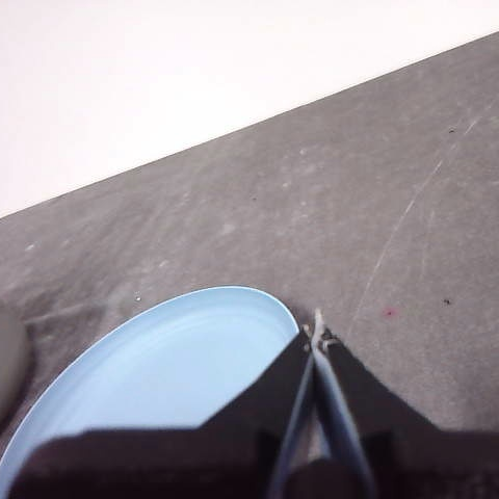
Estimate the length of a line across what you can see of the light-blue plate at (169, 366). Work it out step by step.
Real size ≈ 19.5 cm
Edge pixels: (6, 451), (288, 309)
Size in pixels = sqrt((288 - 6)^2 + (451 - 309)^2) = 316 px
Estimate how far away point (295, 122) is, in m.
0.69
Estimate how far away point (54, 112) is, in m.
0.76
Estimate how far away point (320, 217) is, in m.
0.43
